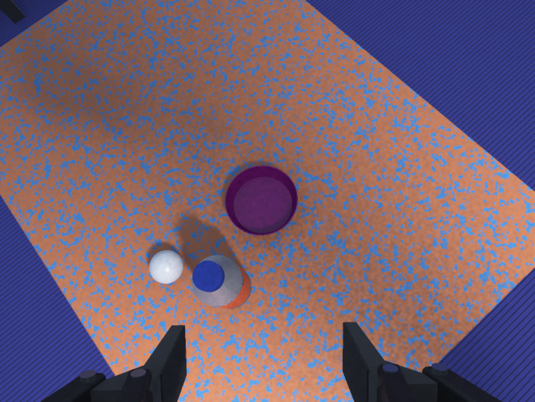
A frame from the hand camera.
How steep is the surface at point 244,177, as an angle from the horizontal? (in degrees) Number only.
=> 71
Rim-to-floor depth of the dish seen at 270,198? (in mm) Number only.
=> 22
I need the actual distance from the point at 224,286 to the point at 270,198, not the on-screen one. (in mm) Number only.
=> 174
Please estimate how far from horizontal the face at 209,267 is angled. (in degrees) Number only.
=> 0
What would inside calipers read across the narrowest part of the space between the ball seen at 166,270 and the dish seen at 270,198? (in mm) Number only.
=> 81
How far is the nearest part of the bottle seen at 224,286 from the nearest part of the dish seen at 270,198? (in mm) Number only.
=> 43
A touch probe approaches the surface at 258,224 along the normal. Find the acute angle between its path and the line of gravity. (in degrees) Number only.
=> 0
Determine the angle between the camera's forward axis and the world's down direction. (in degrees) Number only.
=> 18
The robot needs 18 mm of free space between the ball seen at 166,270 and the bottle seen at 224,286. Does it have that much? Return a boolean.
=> True
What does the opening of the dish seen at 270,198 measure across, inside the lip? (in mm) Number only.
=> 95
